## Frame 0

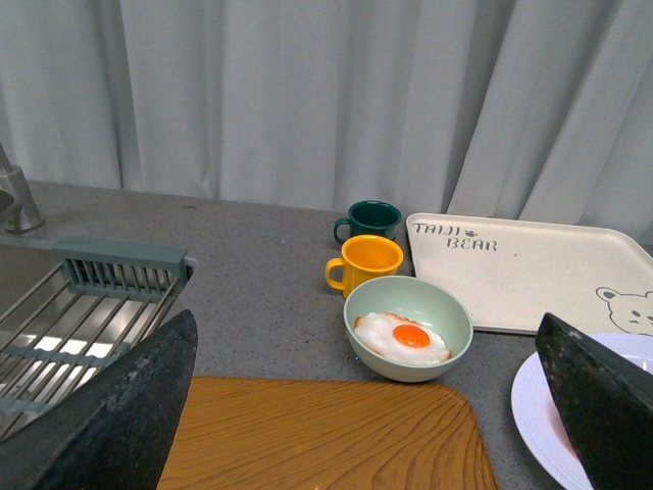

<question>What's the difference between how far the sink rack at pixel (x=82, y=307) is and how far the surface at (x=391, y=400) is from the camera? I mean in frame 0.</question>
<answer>19.9 cm.</answer>
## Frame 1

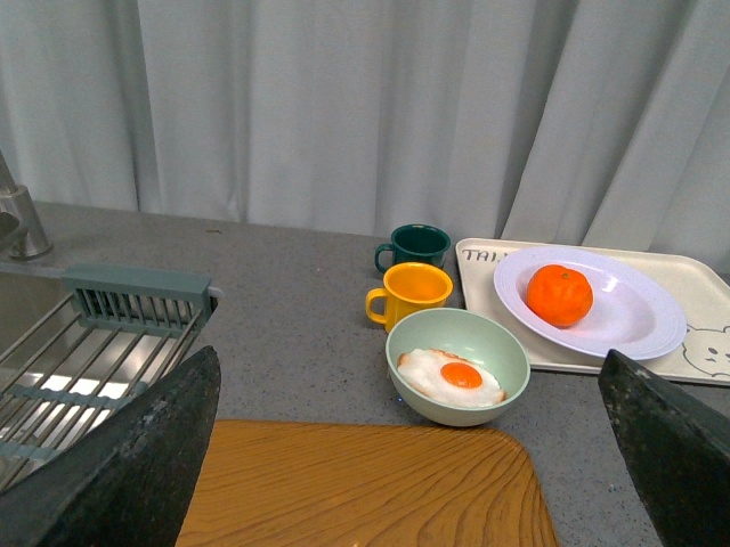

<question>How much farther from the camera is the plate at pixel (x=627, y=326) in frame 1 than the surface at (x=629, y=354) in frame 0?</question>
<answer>12.9 cm.</answer>
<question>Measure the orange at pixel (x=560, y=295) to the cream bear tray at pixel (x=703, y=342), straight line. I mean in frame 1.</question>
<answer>19.5 cm.</answer>
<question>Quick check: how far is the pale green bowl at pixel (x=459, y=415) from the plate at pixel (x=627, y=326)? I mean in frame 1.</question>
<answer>31.2 cm.</answer>
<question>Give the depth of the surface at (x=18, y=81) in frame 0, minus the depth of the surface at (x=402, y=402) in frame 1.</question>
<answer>20.5 cm.</answer>
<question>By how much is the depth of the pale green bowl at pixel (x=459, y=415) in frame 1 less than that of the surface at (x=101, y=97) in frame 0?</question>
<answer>27.7 cm.</answer>
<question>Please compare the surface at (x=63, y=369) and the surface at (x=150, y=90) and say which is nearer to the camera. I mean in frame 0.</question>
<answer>The surface at (x=63, y=369).</answer>
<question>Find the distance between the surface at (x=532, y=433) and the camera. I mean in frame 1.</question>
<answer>42.3 cm.</answer>
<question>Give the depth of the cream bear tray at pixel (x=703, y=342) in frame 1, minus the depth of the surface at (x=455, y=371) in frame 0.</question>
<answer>10.6 cm.</answer>
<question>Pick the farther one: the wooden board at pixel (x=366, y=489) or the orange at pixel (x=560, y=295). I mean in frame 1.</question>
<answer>The orange.</answer>
